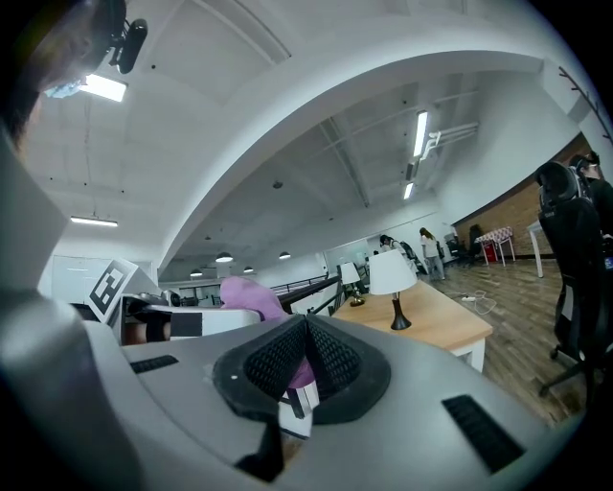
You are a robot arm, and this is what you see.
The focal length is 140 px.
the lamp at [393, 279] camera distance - 0.53 meters
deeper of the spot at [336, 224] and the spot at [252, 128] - The spot at [336, 224]
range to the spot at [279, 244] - 7.56 meters
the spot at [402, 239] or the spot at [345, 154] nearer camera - The spot at [345, 154]
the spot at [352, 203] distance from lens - 6.01 meters
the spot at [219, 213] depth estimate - 4.25 meters
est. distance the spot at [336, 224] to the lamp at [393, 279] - 6.34 meters
